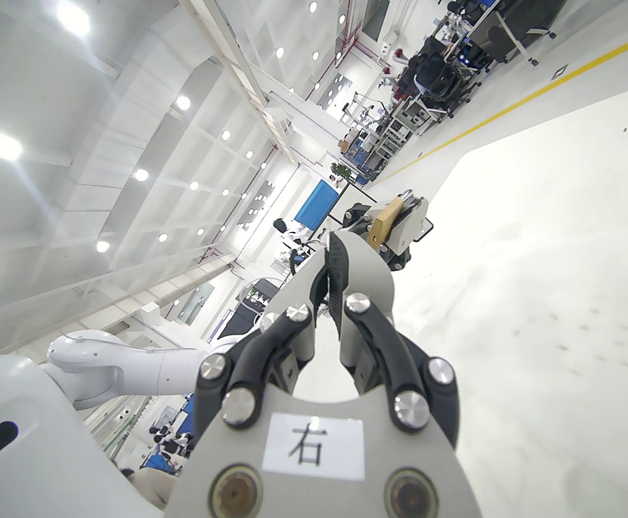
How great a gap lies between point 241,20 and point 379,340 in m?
4.826

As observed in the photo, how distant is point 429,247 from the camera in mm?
519

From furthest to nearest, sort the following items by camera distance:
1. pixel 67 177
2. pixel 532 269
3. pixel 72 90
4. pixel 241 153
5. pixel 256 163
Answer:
pixel 256 163 > pixel 241 153 > pixel 67 177 > pixel 72 90 > pixel 532 269

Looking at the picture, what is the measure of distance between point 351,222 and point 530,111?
2286 millimetres

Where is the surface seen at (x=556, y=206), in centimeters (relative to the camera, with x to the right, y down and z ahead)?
(30.1, -5.2, 27.6)

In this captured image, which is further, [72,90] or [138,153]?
[138,153]

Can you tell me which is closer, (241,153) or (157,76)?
(157,76)

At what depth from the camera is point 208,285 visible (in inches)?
244.67

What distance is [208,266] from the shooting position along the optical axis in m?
6.186

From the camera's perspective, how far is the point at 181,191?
14.793ft

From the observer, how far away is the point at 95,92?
7.804 ft

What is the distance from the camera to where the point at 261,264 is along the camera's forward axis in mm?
6463

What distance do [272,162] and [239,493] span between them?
6976 millimetres

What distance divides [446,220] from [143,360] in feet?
2.363

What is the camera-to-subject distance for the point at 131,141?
3.071 m

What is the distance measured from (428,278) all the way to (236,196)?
21.514 ft

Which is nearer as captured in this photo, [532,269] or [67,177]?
[532,269]

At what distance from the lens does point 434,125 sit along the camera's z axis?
162.43 inches

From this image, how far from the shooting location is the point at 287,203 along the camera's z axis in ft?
21.340

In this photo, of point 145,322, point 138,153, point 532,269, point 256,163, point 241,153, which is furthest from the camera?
point 256,163

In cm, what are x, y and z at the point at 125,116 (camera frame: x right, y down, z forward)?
(-240.5, -167.0, 281.4)

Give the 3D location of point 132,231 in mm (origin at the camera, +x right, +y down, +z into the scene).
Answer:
(-3166, -288, 3947)

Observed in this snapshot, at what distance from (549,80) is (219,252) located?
6.730 metres
